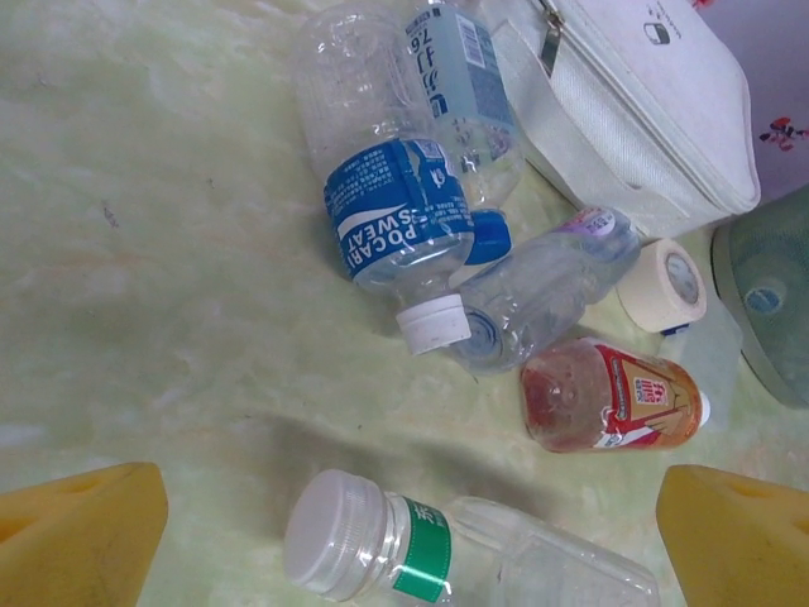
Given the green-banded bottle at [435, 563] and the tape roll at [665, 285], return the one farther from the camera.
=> The tape roll
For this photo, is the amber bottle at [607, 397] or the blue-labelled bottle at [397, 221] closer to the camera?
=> The blue-labelled bottle
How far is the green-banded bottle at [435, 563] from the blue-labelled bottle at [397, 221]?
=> 12.9 centimetres
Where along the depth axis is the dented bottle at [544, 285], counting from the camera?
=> 25.0 centimetres
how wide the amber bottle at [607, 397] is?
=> 5.0 centimetres
